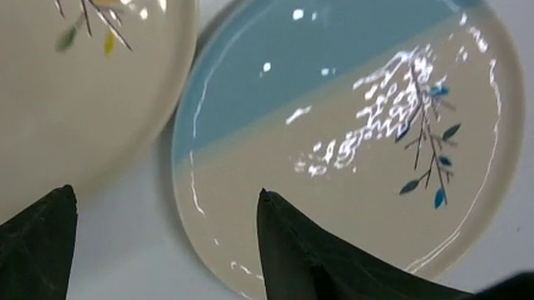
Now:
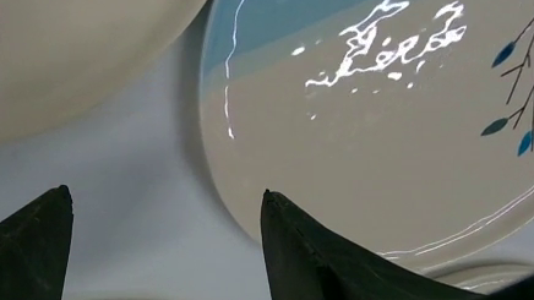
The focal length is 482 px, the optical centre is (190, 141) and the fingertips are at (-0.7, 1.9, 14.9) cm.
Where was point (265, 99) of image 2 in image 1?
[222, 178]
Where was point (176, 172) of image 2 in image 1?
[162, 237]
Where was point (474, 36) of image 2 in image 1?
[376, 121]
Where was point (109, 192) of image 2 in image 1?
[112, 255]
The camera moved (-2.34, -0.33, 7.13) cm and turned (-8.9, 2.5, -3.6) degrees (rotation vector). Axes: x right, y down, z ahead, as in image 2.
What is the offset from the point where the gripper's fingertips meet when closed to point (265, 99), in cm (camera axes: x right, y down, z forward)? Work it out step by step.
In image 1: (222, 178)
Lens distortion: small
Corrected for the turn = (222, 178) rotated by (8.9, -2.5, 3.6) degrees = (201, 104)
Disparity in x = 201 − 265 = -64 px
Pixels from centre = 201 − 190 = 11 px
Depth = (focal length × move right − pixels from centre × move ahead) ÷ disparity = (482 × (-2.34) − 11 × 7.13) ÷ (-64) = (-1127.88 − 78.43) ÷ (-64) = -1206.31 ÷ (-64) = 18.8 cm
Right of the camera = (x − centre x) × depth ÷ focal length = (265 − 190) × 18.8 ÷ 482 = 2.9 cm
Down from the camera = (y − centre y) × depth ÷ focal length = (99 − 141) × 18.8 ÷ 482 = -1.6 cm
Offset = (right, down, depth) − fingertips = (2.9, -1.6, 18.8) − (-0.7, 1.9, 14.9) = (3.6, -3.5, 3.9) cm
Would closing now pinch that exact spot? no
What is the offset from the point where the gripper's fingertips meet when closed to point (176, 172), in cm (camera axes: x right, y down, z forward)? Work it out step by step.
In image 1: (162, 237)
Lens distortion: small
Corrected for the turn = (162, 237) rotated by (8.9, -2.5, 3.6) degrees = (138, 159)
Disparity in x = 138 − 176 = -38 px
Pixels from centre = 138 − 190 = -52 px
Depth = (focal length × move right − pixels from centre × move ahead) ÷ disparity = (482 × (-2.34) − (-52) × 7.13) ÷ (-38) = (-1127.88 − (-370.76)) ÷ (-38) = -757.12 ÷ (-38) = 19.9 cm
Right of the camera = (x − centre x) × depth ÷ focal length = (176 − 190) × 19.9 ÷ 482 = -0.6 cm
Down from the camera = (y − centre y) × depth ÷ focal length = (172 − 141) × 19.9 ÷ 482 = 1.3 cm
Offset = (right, down, depth) − fingertips = (-0.6, 1.3, 19.9) − (-0.7, 1.9, 14.9) = (0.1, -0.6, 5.0) cm
Would closing now pinch that exact spot? no
